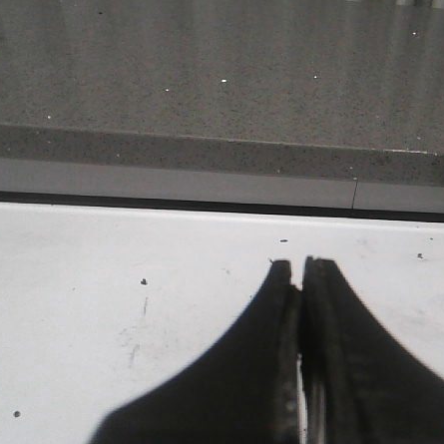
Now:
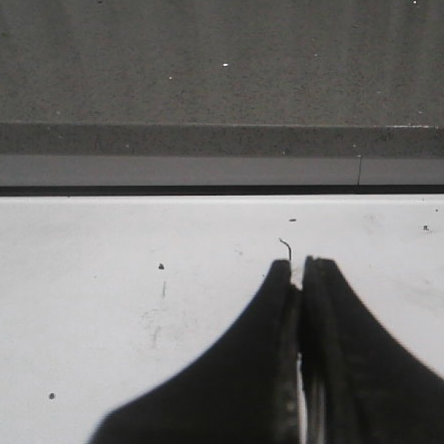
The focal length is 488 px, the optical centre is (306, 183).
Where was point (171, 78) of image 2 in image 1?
[167, 90]
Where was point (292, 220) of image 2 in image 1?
[283, 240]
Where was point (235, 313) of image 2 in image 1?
[219, 335]
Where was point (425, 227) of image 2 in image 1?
[419, 255]
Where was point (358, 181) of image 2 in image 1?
[353, 204]
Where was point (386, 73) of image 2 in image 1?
[385, 98]
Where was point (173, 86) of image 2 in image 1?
[169, 98]
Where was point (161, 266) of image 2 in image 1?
[143, 282]
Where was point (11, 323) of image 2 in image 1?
out of view
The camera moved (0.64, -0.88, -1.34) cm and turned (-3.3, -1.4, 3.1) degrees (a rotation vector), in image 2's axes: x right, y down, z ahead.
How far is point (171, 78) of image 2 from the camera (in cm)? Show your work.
Match in image 1: (167, 90)
Lens distortion: small
With the camera's turn undone = (167, 90) rotated by (3.3, 1.4, -3.1) degrees = (173, 69)
Parallax in y = 69 - 78 = -9 px, too small to triangulate
Depth by eye ≈ 59.6 cm
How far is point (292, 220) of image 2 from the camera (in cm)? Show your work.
Match in image 1: (283, 240)
Lens distortion: small
With the camera's turn undone = (283, 240) rotated by (3.3, 1.4, -3.1) degrees = (297, 212)
Parallax in y = 212 - 220 = -8 px, too small to triangulate
Depth by eye ≈ 54.0 cm
